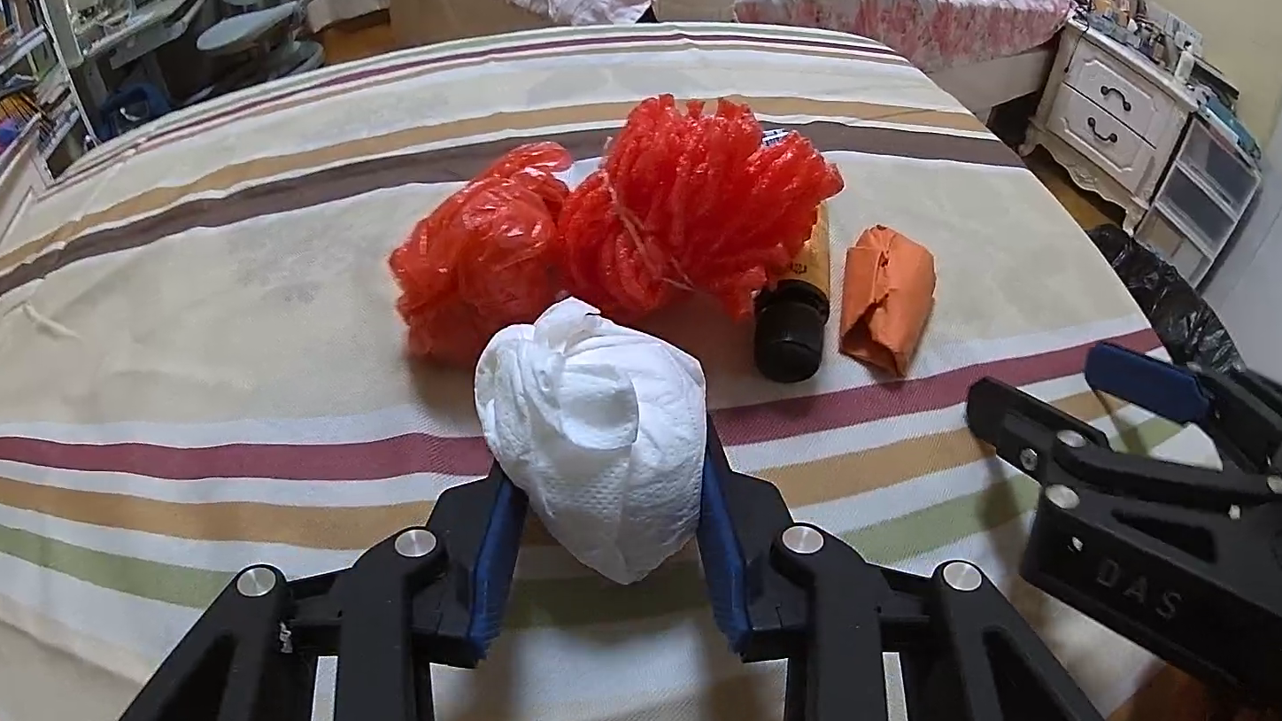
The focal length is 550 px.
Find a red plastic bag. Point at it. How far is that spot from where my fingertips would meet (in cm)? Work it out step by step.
Where the fingertips would meet: at (605, 447), depth ≈ 13.1 cm
Red plastic bag: at (476, 259), depth ≈ 13.1 cm
Ahead = object depth - fingertip depth = 13.1 - 13.1 = 0.0 cm
Right of the fingertips ≈ -3.2 cm
Down from the fingertips ≈ -4.6 cm
Straight-line distance = √(ahead² + right² + down²) = √(0.0² + (-3.2)² + (-4.6)²) = 5.6 cm
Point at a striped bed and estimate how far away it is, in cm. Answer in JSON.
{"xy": [158, 330], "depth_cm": 16.7}
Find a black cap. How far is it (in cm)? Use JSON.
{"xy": [795, 304], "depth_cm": 14.5}
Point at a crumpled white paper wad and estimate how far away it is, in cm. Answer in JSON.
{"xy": [596, 445], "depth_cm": 9.1}
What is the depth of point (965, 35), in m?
0.867
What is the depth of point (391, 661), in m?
0.051
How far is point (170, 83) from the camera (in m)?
1.775
